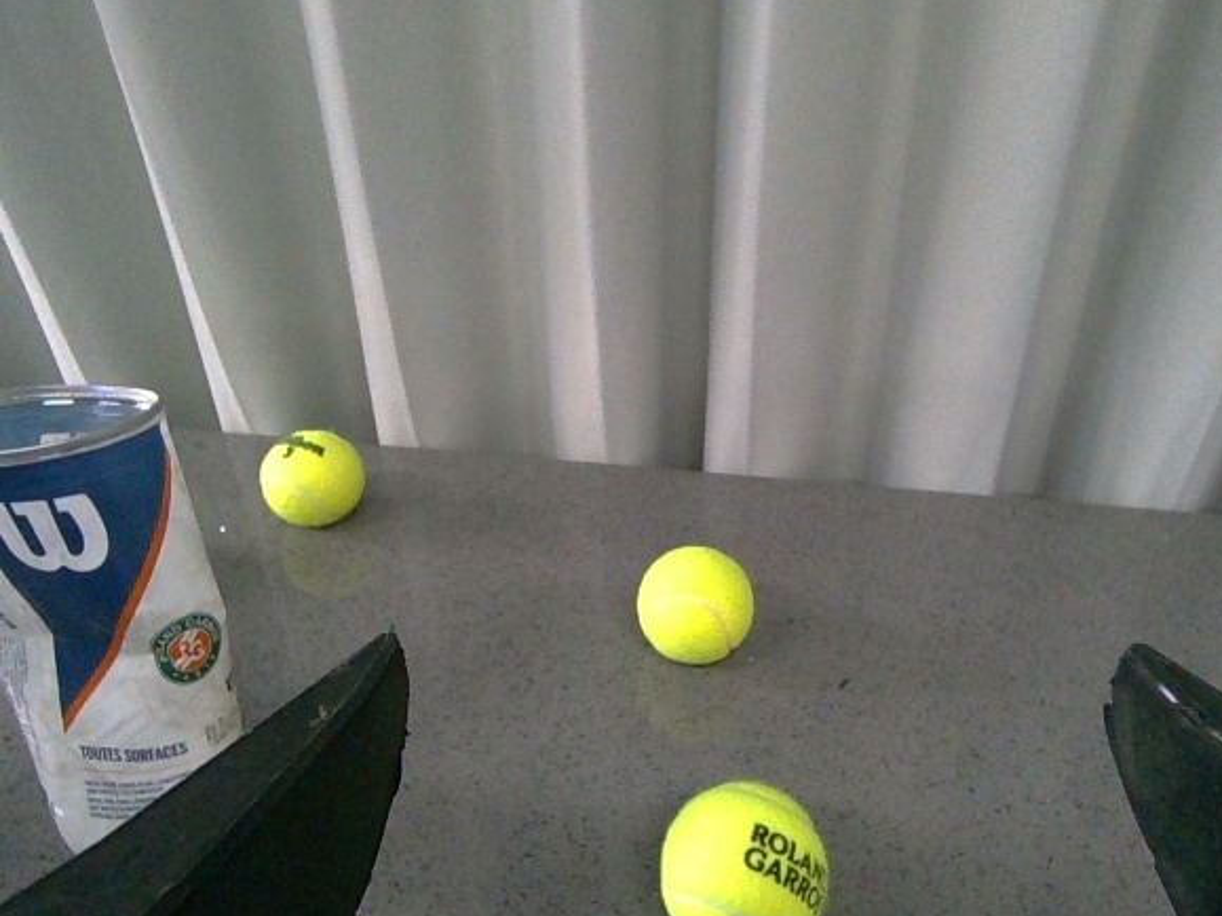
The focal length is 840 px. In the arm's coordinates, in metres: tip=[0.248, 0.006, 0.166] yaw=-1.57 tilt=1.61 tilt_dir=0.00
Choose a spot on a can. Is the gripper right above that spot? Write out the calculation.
Can: pixel (106, 604)
Where the gripper would land: below the image
Gap right in the image ≈ -0.208 m
Gap up in the image ≈ 0.157 m
Image right, in the arm's axes = (cos(yaw), sin(yaw)) = (cos(-1.57), sin(-1.57)) = (0.001, -1.000)
Image up, in the arm's axes = (-sin(yaw), cos(yaw)) = (1.000, 0.001)
Move = gap right × image right + gap up × image up = -0.208 × (0.001, -1.000) + 0.157 × (1.000, 0.001) = (0.157, 0.208) m
Target = tip + move = (0.248, 0.006) + (0.157, 0.208) = (0.405, 0.214) m
Distance to move = √(0.157² + 0.208²) = 0.261 m
Lined up (within 0.02 m)? 0.261 ≥ 0.02, so no
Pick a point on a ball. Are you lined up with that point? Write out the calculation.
Ball: pixel (746, 868)
Where the gripper would land: below the image
Gap right in the image ≈ 0.014 m
Gap up in the image ≈ 0.124 m
Image right, in the arm's axes = (cos(yaw), sin(yaw)) = (cos(-1.57), sin(-1.57)) = (0.001, -1.000)
Image up, in the arm's axes = (-sin(yaw), cos(yaw)) = (1.000, 0.001)
Move = gap right × image right + gap up × image up = 0.014 × (0.001, -1.000) + 0.124 × (1.000, 0.001) = (0.124, -0.014) m
Target = tip + move = (0.248, 0.006) + (0.124, -0.014) = (0.372, -0.008) m
Distance to move = √(0.124² + (-0.014)²) = 0.125 m
Lined up (within 0.02 m)? 0.125 ≥ 0.02, so no
